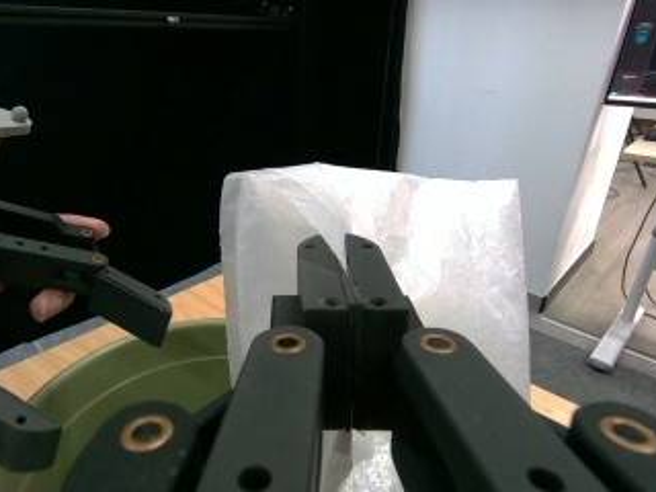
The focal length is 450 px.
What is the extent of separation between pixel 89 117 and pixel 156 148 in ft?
0.711

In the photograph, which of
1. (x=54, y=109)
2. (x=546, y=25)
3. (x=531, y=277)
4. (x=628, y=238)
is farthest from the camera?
(x=628, y=238)

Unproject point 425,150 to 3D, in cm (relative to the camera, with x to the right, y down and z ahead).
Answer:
(42.0, -41.6, 197.6)

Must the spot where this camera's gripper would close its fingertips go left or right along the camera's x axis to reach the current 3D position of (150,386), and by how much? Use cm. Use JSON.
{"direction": "left", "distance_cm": 12.9}

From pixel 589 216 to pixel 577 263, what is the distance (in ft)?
0.770

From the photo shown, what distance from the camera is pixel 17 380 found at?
20.59 inches

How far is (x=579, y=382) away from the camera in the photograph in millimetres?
1509

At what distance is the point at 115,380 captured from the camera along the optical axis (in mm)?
297

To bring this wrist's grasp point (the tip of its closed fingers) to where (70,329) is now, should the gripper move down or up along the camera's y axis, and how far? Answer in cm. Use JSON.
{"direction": "down", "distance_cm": 25.4}

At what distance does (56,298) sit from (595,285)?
2.287m

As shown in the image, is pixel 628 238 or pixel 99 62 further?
pixel 628 238

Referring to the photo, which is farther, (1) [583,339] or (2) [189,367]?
(1) [583,339]

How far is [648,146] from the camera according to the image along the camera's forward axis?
1349 mm

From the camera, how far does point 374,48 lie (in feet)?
4.741

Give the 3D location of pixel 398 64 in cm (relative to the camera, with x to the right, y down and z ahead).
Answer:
(28.1, -72.9, 180.9)

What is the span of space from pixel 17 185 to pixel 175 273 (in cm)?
57.8

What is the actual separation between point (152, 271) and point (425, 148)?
1.240m

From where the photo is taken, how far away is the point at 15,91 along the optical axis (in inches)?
40.32

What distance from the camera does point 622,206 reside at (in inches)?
120.58

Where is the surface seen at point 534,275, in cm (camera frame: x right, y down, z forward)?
(82.2, 11.9, 184.5)

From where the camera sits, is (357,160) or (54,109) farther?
(357,160)

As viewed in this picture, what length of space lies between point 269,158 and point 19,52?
0.855 m

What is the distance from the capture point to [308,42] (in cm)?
156.4

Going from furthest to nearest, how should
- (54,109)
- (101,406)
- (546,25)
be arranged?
1. (546,25)
2. (54,109)
3. (101,406)

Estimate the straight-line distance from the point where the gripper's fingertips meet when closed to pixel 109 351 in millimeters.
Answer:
241

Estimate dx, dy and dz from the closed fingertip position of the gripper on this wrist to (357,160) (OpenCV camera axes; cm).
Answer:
(10.4, -31.3, 150.7)

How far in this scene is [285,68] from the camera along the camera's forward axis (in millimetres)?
1589
